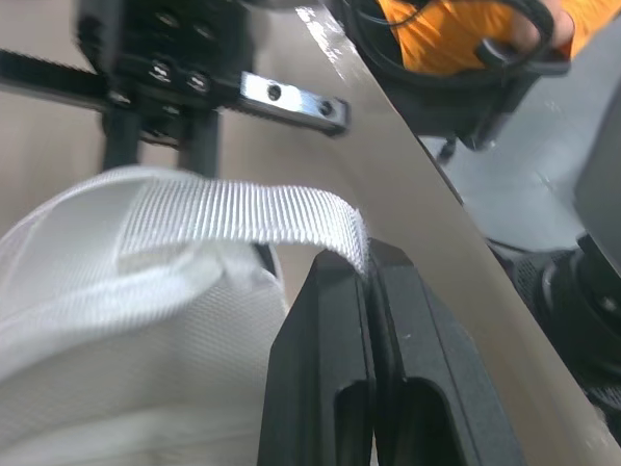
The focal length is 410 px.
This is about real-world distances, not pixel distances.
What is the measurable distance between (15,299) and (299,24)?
12.34 inches

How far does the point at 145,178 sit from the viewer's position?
0.088 metres

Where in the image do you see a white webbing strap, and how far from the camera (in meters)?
(236, 212), 0.083 meters

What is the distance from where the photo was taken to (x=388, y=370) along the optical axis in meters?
0.062

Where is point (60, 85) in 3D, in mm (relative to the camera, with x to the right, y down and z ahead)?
(-84, -50, 139)

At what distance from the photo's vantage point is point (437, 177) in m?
0.255

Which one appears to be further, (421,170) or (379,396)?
(421,170)

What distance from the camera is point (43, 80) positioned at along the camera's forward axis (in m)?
0.136

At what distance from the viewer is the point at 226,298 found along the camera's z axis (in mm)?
97

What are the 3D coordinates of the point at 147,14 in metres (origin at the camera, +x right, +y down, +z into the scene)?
(-0.045, -0.060, 0.113)

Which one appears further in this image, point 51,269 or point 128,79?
point 128,79

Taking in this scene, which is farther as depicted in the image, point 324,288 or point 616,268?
point 616,268

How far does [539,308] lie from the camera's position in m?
0.316

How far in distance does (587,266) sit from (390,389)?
292 millimetres

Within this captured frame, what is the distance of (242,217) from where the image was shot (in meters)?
0.083

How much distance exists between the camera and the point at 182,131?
0.466 feet

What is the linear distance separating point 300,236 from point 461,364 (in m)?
0.038
